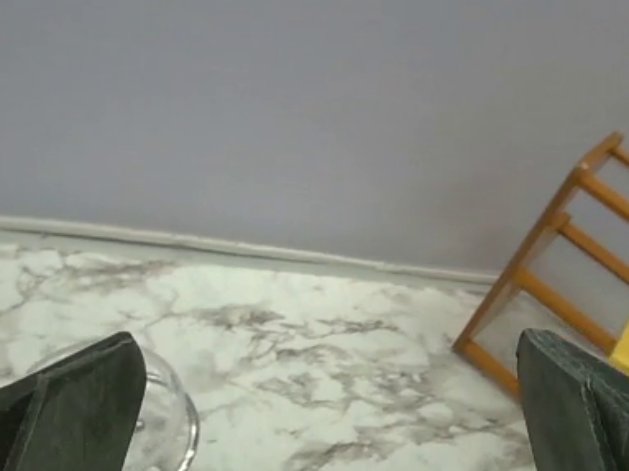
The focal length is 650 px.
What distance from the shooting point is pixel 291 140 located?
0.718 m

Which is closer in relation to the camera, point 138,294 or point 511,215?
point 138,294

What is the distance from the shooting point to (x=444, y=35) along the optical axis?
25.11 inches

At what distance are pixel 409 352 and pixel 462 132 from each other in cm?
26.5

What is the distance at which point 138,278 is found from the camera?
743 millimetres

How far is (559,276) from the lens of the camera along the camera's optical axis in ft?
2.314

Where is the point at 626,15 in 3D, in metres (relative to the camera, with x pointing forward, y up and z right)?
(0.634, 0.222, 0.314)

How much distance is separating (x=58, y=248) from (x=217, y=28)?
315 millimetres

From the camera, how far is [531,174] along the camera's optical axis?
30.84 inches

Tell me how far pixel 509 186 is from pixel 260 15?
0.375 metres

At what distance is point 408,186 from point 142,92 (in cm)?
32.0

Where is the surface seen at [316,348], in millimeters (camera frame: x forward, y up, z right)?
(734, -130, 3)

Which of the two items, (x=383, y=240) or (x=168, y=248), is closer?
(x=168, y=248)

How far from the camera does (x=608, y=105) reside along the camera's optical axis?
713 mm

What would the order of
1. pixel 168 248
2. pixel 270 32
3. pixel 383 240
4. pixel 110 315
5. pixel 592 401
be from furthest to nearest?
pixel 383 240
pixel 168 248
pixel 110 315
pixel 270 32
pixel 592 401

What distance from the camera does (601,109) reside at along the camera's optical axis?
717 mm

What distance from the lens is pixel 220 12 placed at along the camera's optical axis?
23.82 inches

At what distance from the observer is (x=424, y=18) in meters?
0.623

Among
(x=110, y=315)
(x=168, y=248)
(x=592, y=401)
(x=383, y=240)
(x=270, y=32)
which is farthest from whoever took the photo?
(x=383, y=240)

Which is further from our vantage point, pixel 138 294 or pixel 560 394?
pixel 138 294

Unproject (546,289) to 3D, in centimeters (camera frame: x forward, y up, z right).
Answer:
(65.6, -5.7, 24.2)

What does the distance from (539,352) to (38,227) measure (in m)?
0.729

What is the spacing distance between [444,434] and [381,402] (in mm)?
77
